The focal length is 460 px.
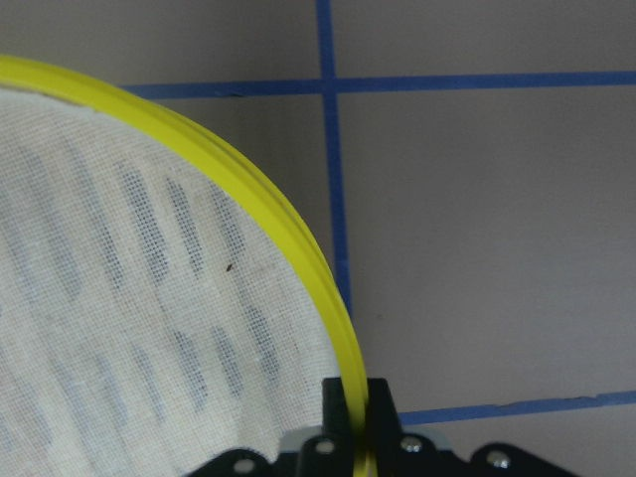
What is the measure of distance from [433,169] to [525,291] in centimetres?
11.2

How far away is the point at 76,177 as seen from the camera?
0.15 m

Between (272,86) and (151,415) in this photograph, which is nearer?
(151,415)

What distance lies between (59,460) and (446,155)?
0.913ft

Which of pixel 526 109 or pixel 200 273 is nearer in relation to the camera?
pixel 200 273

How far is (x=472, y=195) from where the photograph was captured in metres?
0.33

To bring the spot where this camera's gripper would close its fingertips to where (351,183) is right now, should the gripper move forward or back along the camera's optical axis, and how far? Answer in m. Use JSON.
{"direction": "forward", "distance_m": 0.160}

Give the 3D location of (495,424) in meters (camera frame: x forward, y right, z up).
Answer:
(0.338, 0.126, -0.140)

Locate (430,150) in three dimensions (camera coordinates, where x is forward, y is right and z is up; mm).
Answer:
(322, 75, 60)

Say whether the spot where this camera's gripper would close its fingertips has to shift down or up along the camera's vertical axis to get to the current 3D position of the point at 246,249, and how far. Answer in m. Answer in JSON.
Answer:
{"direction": "up", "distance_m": 0.055}

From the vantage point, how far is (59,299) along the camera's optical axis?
0.521ft

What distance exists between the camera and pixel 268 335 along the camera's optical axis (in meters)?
0.16

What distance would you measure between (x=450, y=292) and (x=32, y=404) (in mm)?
257

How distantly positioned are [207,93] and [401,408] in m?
0.26

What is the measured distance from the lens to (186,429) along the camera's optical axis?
0.551 ft

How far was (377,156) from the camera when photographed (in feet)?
1.05

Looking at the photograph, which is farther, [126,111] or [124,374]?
[124,374]

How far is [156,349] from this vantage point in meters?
0.16

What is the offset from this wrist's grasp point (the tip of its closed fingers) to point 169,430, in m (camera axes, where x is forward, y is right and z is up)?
(0.008, -0.067, -0.011)

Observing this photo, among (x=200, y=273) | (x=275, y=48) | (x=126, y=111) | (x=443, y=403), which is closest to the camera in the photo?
(x=126, y=111)

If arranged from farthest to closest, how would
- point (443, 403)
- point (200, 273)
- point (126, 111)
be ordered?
1. point (443, 403)
2. point (200, 273)
3. point (126, 111)

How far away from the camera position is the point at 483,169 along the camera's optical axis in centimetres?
32.6

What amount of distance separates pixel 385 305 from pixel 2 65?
0.846 ft

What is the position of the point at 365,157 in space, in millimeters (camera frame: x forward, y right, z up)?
(319, 29, 54)

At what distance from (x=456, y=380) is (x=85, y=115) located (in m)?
0.29

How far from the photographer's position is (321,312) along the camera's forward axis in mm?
129

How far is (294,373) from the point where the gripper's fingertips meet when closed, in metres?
0.02
